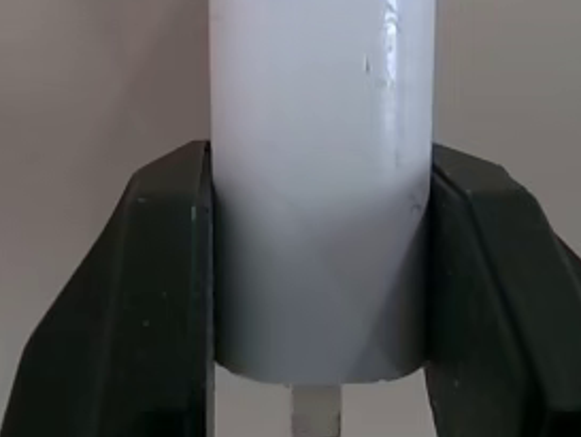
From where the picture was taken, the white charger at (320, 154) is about 8.4 cm away.
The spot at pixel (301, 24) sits 8.3 cm from the camera.
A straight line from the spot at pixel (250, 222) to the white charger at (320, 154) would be 1.0 cm long.
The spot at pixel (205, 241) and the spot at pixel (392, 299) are 2.2 cm apart.
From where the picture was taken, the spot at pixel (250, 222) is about 8.7 cm away.
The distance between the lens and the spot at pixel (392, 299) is 8.7 cm.
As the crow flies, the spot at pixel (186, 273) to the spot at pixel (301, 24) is 2.8 cm.
